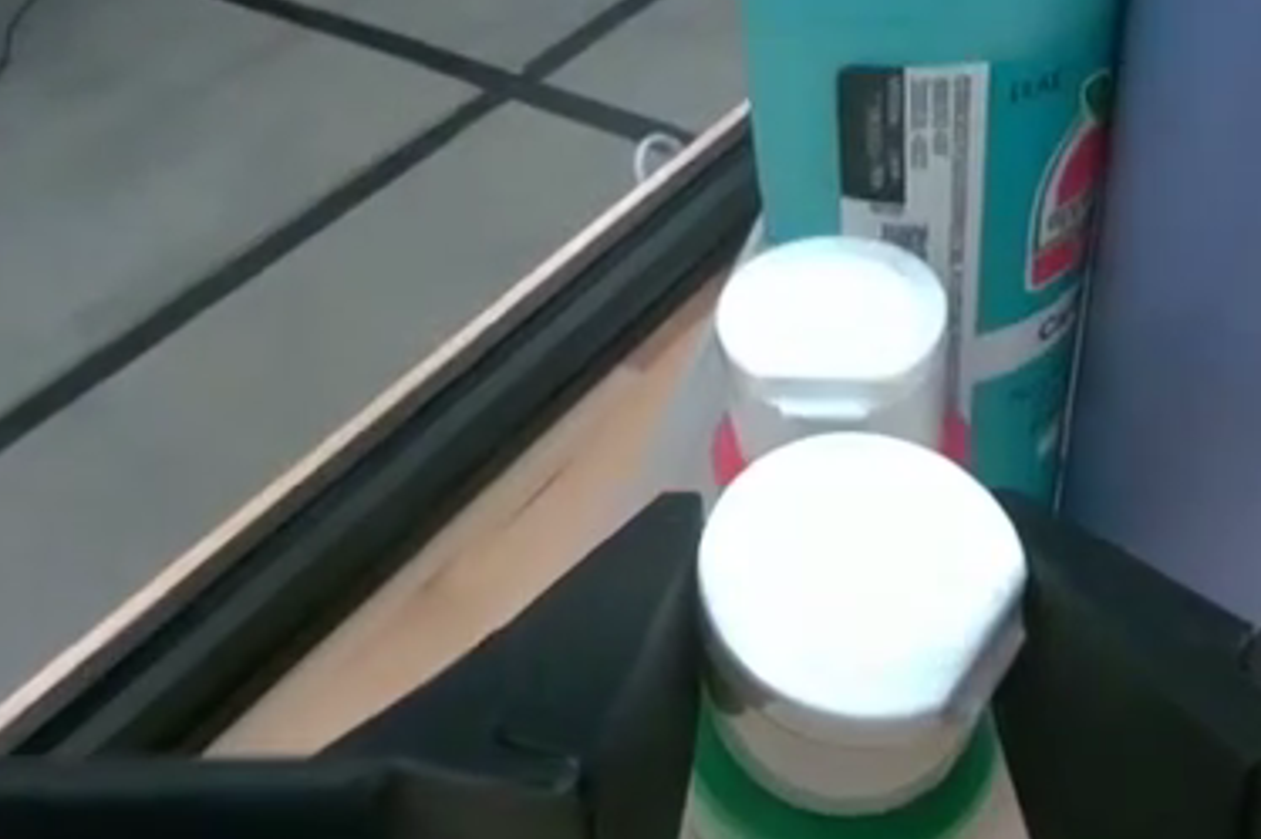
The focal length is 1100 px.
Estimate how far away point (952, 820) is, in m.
0.102
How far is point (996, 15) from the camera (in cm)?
12.2
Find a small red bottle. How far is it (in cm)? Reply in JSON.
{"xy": [834, 358], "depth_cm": 12.2}
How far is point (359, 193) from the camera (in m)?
1.898
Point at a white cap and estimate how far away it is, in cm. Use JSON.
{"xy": [858, 574], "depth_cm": 8.9}
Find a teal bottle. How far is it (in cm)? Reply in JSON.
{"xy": [935, 106], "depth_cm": 12.9}
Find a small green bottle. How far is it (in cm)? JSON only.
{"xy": [834, 827], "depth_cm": 9.9}
